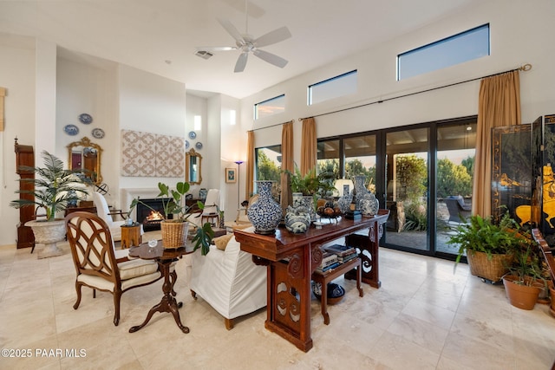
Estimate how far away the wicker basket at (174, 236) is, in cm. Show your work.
Edges: (174, 220), (174, 248)
Physical size ~ 24.9 cm
Apparent size = 248 - 220 = 28 px
Focal length ~ 230 px
Depth = focal length * physical size / apparent size = 230 * 24.9 / 28 = 204.5 cm
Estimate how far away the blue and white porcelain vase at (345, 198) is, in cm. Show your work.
Edges: (349, 185), (342, 213)
Physical size ~ 33.1 cm
Apparent size = sqrt((349 - 342)**2 + (213 - 185)**2) = 29 px
Depth = focal length * physical size / apparent size = 230 * 33.1 / 29 = 262.5 cm
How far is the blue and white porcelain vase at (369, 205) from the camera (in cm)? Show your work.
Edges: (369, 192), (369, 216)
Physical size ~ 28.8 cm
Apparent size = 216 - 192 = 24 px
Depth = focal length * physical size / apparent size = 230 * 28.8 / 24 = 276.0 cm
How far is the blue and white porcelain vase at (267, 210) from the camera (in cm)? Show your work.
Edges: (265, 180), (264, 234)
Physical size ~ 39.5 cm
Apparent size = sqrt((265 - 264)**2 + (234 - 180)**2) = 54 px
Depth = focal length * physical size / apparent size = 230 * 39.5 / 54 = 168.2 cm
